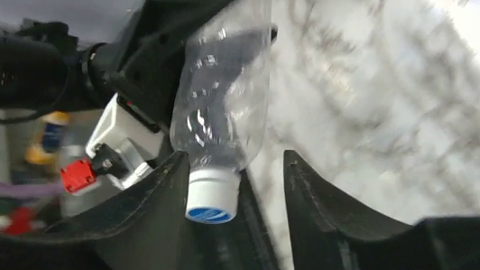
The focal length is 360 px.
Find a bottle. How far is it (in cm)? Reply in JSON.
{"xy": [221, 104], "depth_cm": 22.5}
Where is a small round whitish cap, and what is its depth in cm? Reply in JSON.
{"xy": [213, 190], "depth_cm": 20.3}
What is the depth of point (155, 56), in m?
0.24
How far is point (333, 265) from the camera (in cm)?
6.2
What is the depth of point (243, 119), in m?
0.22
